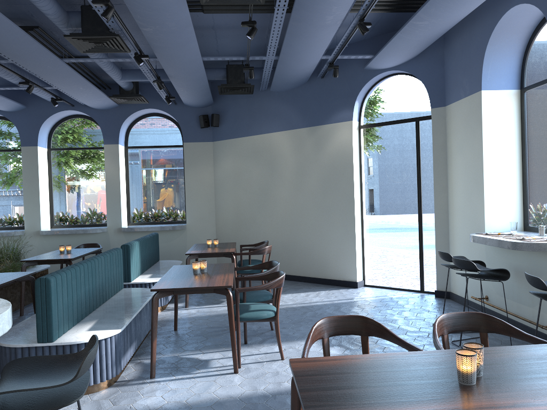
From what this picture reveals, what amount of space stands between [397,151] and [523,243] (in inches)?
123

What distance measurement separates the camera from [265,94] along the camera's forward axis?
8.73 metres

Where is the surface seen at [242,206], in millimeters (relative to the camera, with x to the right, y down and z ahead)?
(-597, 36, 9215)

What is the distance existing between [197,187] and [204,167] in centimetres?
43

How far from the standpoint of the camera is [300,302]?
6.71 m

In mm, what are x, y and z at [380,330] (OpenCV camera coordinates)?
(608, 711, 2688)

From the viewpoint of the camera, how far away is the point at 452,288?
21.5ft

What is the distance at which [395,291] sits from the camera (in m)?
7.22

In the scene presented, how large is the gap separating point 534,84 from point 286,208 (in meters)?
4.40

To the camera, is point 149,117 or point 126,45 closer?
point 126,45

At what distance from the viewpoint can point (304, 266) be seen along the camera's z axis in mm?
8273

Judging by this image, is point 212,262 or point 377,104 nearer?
point 377,104

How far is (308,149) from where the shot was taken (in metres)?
8.13

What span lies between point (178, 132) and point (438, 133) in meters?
5.61

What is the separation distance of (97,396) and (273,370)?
143cm

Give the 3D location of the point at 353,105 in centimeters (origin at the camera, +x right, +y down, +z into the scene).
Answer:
(128, -158, 752)

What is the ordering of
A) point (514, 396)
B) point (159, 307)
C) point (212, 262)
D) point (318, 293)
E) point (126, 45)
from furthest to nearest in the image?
point (212, 262) > point (318, 293) > point (159, 307) > point (126, 45) > point (514, 396)

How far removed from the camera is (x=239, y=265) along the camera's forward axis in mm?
7515

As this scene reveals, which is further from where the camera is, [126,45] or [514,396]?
[126,45]

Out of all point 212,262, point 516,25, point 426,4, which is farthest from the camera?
point 212,262

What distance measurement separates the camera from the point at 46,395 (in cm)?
178

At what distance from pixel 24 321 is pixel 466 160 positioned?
5274 millimetres

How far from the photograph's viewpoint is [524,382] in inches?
71.8
